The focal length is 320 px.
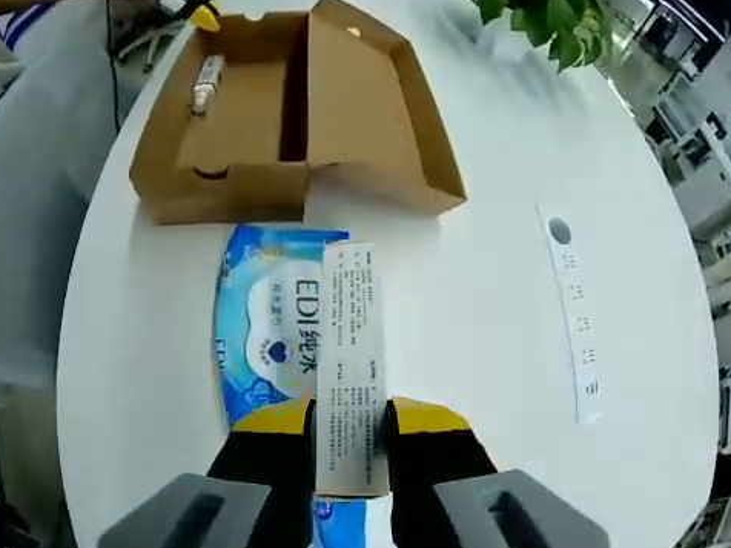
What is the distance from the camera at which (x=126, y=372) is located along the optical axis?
230mm

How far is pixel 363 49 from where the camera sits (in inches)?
14.51

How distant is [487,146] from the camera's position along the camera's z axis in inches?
16.08

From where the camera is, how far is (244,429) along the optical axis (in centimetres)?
8.6

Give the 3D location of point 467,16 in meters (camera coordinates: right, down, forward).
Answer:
(0.276, -0.663, 0.612)

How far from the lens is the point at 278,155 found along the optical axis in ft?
1.098

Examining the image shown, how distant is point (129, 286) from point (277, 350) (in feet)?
0.569

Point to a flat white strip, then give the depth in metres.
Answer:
[573, 310], 0.340 metres

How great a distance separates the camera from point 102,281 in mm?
251

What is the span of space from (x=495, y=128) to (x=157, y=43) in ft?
7.134

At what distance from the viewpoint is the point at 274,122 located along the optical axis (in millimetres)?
351

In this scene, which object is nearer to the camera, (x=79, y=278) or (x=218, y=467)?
(x=218, y=467)

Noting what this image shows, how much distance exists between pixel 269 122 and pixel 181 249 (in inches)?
7.39

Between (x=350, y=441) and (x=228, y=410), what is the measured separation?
0.142 m

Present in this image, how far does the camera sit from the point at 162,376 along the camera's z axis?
9.34 inches

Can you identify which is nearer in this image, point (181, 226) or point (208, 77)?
point (181, 226)

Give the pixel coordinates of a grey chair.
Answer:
(13, 249)

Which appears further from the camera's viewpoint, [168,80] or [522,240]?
[522,240]

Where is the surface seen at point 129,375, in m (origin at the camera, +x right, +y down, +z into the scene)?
(-0.214, 0.097, 0.229)
